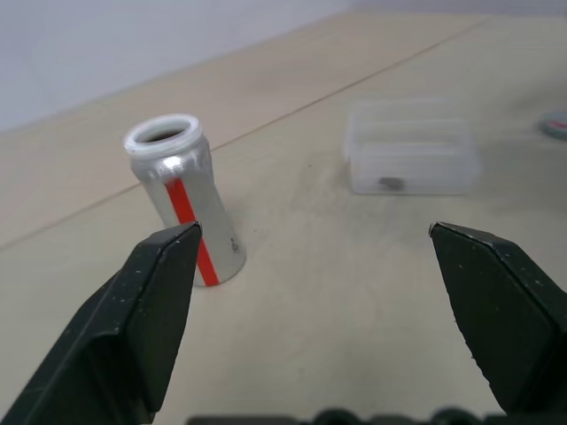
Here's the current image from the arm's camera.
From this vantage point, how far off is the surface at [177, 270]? around 8.0 cm
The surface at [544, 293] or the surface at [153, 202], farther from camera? the surface at [153, 202]
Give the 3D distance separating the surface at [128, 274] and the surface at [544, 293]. around 7.8 cm
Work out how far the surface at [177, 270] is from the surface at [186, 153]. around 13.7 cm
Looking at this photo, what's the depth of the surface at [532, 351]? around 6.2 cm
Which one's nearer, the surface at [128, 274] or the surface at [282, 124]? the surface at [128, 274]
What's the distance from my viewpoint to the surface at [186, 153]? around 20.4 cm
